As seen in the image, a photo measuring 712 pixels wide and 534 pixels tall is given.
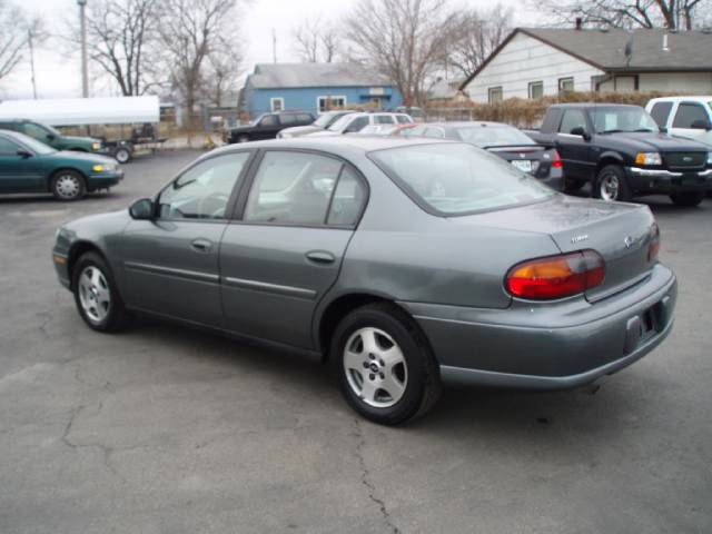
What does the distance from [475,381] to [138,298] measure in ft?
9.35

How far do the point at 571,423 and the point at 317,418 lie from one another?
1.40 metres

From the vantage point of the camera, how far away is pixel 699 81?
2762 centimetres

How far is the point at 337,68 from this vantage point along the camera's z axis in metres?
59.6

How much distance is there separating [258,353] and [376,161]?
74.3 inches

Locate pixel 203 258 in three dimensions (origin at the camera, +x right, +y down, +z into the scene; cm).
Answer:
(-100, -5, 483)

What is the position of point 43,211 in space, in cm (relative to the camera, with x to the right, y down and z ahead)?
(-597, -105, 1416)

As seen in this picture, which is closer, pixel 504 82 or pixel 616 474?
pixel 616 474

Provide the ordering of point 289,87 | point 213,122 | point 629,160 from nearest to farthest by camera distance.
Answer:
point 629,160 → point 213,122 → point 289,87

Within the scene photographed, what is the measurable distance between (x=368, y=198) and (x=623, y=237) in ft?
4.47

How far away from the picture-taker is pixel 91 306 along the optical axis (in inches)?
234

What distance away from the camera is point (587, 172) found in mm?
12750

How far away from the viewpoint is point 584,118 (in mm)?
13109

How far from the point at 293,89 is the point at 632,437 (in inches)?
2231

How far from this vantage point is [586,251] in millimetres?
3598

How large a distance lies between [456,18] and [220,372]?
3408cm

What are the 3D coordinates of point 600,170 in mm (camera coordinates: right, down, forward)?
(4105, -1618, 12453)

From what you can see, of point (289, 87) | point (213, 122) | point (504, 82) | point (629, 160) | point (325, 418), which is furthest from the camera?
point (289, 87)

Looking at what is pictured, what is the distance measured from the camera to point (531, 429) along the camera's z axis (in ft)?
13.0

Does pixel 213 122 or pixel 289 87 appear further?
pixel 289 87

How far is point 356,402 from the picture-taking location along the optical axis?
13.5 feet

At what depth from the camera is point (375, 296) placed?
3.93 metres

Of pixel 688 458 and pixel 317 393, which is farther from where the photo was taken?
pixel 317 393
